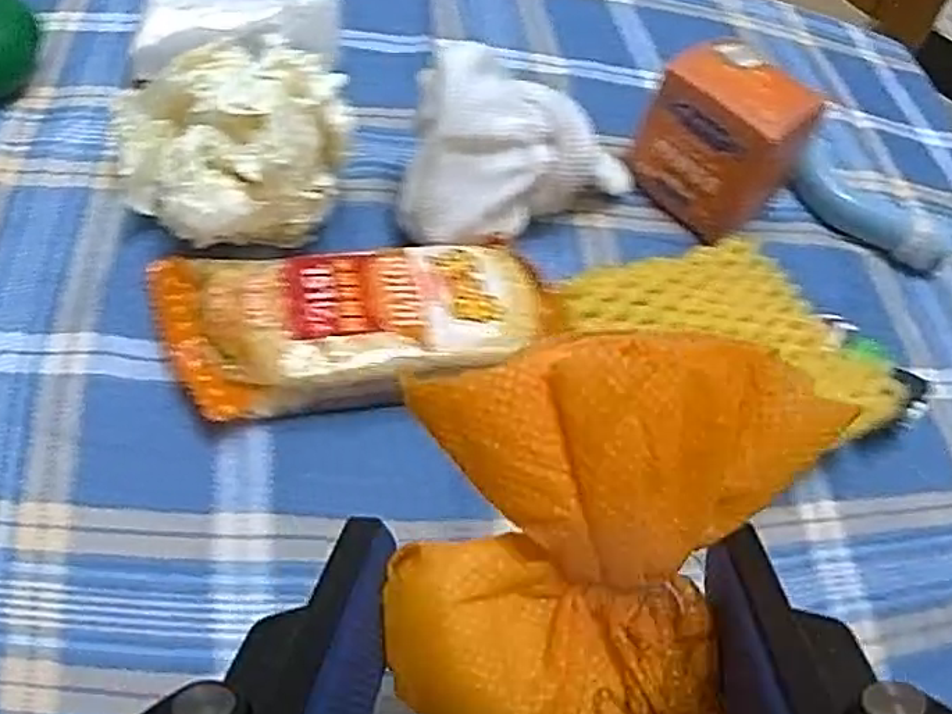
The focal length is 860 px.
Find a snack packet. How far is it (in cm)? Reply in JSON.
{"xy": [328, 328], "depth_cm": 19.9}
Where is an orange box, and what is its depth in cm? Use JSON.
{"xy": [728, 121], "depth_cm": 25.9}
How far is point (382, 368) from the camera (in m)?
0.20
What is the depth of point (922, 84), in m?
0.44
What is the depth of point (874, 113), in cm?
39.3
